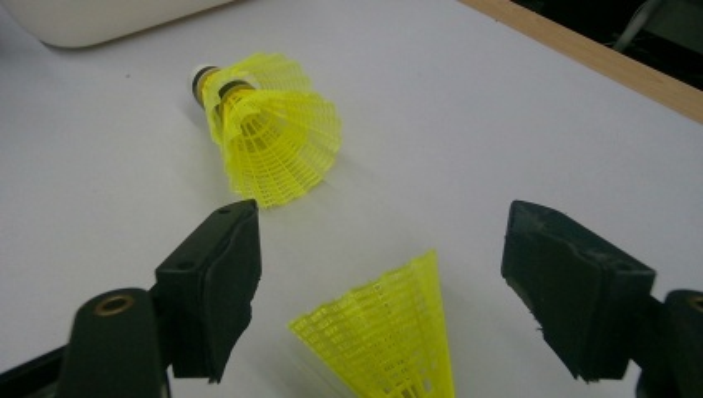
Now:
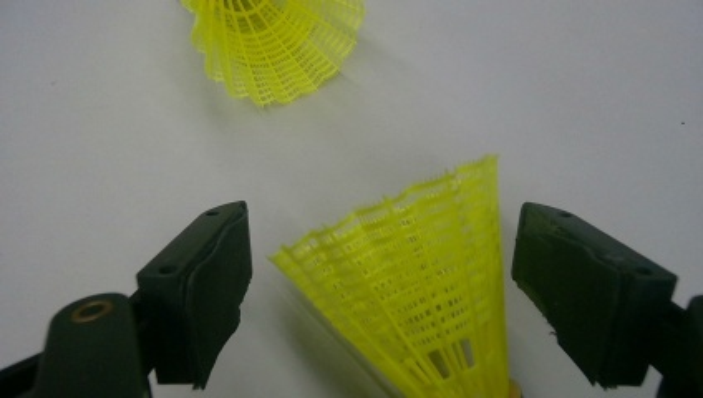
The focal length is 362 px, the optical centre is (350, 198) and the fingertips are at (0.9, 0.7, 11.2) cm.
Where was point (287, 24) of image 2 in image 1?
[282, 145]
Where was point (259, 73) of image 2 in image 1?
[262, 182]
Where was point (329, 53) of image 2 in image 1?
[315, 167]
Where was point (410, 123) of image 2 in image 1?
[377, 219]
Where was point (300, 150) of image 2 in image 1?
[296, 241]
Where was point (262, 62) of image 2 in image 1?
[264, 173]
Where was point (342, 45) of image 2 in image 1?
[324, 162]
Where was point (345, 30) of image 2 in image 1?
[327, 152]
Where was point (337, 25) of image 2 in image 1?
[321, 148]
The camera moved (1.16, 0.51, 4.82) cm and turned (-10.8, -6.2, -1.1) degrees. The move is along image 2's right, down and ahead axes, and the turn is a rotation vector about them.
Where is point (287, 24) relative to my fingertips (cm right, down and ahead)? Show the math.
Same point in image 1: (282, 145)
Lens distortion: small
Without the rotation = (282, 145) rotated by (10.8, 6.2, 1.1) degrees = (322, 73)
Shift in y = 73 - 24 = 49 px
Pixels from centre = 73 - 198 = -125 px
Depth = (focal length * move down - pixels from centre * move ahead) / shift = (362 * 0.51 - (-125) * 4.82) / 49 = (184.62 - (-602.5)) / 49 = 787.12 / 49 = 16.1 cm
Right of the camera = (x - centre x) * depth / focal length = (287 - 350) * 16.1 / 362 = -2.8 cm
Down from the camera = (y - centre y) * depth / focal length = (24 - 198) * 16.1 / 362 = -7.7 cm
Offset = (right, down, depth) - fingertips = (-2.8, -7.7, 16.1) - (0.9, 0.7, 11.2) = (-3.7, -8.4, 4.9) cm
If I closed now, would that point be between the fingertips? no
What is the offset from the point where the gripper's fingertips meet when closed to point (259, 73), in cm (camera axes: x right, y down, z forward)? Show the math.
Same point in image 1: (262, 182)
Lens distortion: small
Without the rotation = (262, 182) rotated by (10.8, 6.2, 1.1) degrees = (302, 112)
Shift in x = 302 - 259 = 43 px
Pixels from centre = 302 - 350 = -48 px
Depth = (focal length * move right - pixels from centre * move ahead) / shift = (362 * 1.16 - (-48) * 4.82) / 43 = (419.92 - (-231.36)) / 43 = 651.28 / 43 = 15.1 cm
Right of the camera = (x - centre x) * depth / focal length = (259 - 350) * 15.1 / 362 = -3.8 cm
Down from the camera = (y - centre y) * depth / focal length = (73 - 198) * 15.1 / 362 = -5.2 cm
Offset = (right, down, depth) - fingertips = (-3.8, -5.2, 15.1) - (0.9, 0.7, 11.2) = (-4.7, -5.9, 3.9) cm
If I closed now, would that point be between the fingertips? no
